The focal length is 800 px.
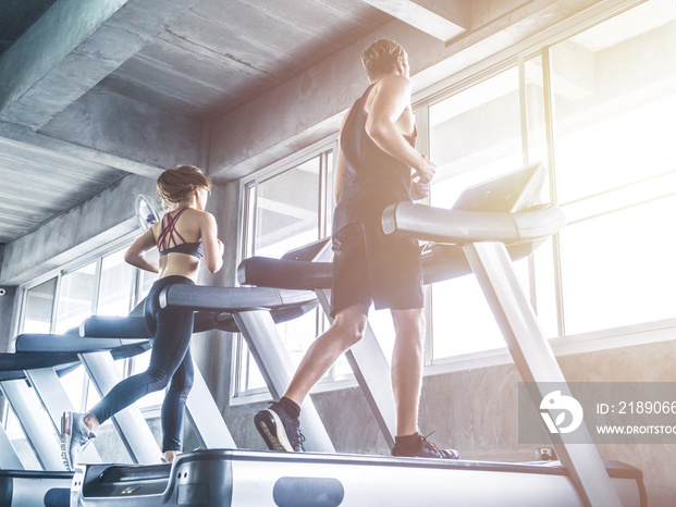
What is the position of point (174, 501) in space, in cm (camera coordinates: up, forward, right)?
(-52, 169, -34)

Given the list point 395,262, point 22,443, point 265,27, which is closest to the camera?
point 395,262

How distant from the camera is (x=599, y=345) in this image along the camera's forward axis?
3.69 m

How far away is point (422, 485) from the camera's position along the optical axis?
2.01 metres

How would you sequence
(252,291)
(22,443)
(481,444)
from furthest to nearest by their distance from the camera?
(22,443) → (481,444) → (252,291)

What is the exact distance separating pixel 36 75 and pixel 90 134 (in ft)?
3.12

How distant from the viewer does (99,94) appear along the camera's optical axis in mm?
6070

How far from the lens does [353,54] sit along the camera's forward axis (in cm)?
531

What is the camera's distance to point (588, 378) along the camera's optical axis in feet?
12.1

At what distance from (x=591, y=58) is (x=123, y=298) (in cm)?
516

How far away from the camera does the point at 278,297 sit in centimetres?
292

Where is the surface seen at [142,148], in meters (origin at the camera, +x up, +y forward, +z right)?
(0.82, 6.24, -1.52)

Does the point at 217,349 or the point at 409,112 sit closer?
the point at 409,112

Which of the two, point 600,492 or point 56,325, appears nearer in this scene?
point 600,492

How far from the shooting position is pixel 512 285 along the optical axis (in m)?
2.34

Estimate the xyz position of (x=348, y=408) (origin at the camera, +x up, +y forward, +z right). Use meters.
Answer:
(-0.94, 4.87, 0.07)

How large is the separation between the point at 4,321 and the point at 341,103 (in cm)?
609

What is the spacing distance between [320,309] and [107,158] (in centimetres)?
208

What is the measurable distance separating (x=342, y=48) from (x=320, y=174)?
35.2 inches

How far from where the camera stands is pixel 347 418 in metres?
4.86

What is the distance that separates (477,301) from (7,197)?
5.69m

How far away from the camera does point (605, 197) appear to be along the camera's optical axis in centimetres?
390

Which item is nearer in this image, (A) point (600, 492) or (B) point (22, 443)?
(A) point (600, 492)
